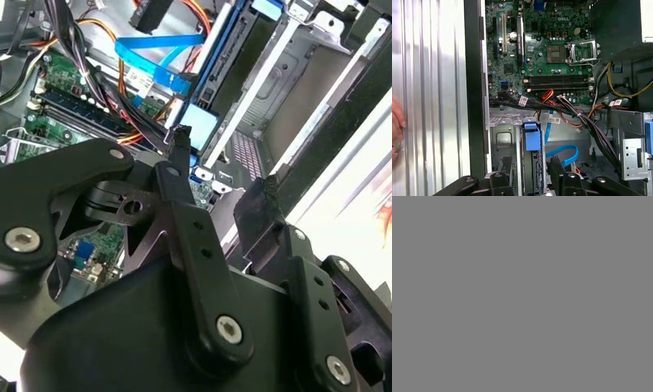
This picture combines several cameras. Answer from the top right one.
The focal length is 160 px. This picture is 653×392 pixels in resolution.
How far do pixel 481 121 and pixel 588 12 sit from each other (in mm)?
360

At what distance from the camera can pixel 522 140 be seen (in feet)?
0.762

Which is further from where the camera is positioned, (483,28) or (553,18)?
(553,18)

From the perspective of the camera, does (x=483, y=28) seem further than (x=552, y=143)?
No

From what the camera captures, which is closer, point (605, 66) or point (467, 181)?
point (467, 181)

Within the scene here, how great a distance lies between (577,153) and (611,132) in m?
0.123

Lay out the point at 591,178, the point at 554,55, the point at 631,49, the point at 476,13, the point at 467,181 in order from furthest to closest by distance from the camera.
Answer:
the point at 554,55 → the point at 591,178 → the point at 631,49 → the point at 476,13 → the point at 467,181

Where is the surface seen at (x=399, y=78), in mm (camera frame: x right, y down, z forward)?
(-282, -50, 370)

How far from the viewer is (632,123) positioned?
0.260 m

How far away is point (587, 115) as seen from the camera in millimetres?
384

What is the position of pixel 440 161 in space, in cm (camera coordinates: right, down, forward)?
(-18.9, 14.4, 37.3)

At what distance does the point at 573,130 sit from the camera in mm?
393

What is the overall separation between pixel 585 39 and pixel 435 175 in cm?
47.3

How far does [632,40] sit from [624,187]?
254 millimetres

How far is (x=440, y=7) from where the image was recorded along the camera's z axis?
0.378 meters

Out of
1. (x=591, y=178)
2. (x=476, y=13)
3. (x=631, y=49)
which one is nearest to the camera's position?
(x=476, y=13)

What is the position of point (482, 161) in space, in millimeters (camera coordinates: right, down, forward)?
(-50, 80, 209)

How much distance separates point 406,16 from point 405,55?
0.091m

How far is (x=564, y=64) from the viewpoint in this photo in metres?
0.377

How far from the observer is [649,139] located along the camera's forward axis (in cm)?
23.0

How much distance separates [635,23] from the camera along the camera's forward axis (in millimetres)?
256

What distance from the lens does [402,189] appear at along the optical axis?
36.9 cm

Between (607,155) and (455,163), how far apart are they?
0.321 metres
